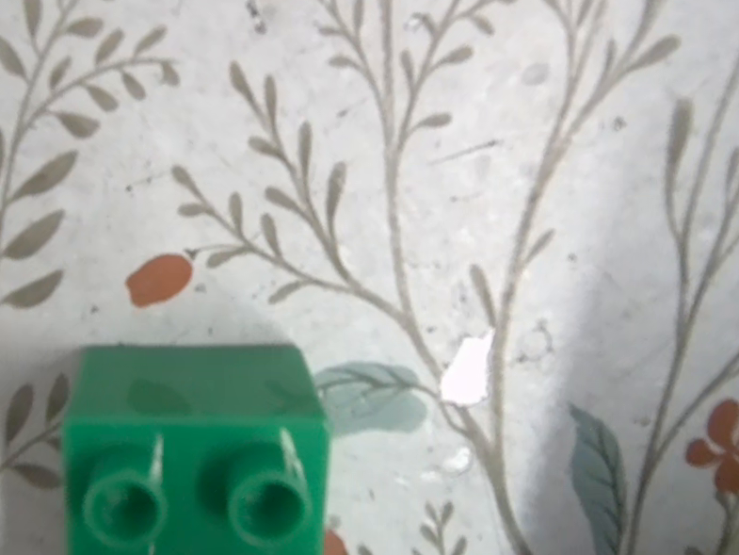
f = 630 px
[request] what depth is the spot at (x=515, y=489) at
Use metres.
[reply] 0.103 metres
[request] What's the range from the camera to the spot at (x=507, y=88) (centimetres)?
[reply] 8.4 centimetres
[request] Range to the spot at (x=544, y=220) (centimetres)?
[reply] 9.1 centimetres
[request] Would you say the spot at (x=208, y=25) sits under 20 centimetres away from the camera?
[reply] yes
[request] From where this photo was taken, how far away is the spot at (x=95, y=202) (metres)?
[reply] 0.073 metres
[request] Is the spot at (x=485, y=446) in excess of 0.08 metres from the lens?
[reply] yes
